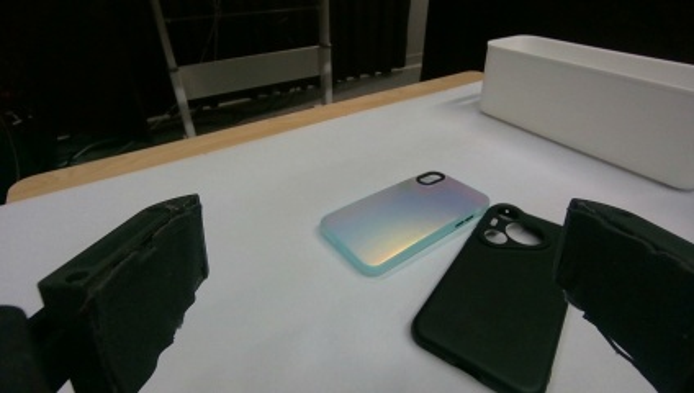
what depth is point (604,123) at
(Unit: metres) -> 0.377 metres.
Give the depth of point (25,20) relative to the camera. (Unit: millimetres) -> 1347 millimetres.
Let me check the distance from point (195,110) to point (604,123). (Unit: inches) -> 81.6 inches.
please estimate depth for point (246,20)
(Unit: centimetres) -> 180.4 centimetres.
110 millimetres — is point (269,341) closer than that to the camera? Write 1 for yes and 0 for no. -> 0
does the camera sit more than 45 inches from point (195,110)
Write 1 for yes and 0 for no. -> 1
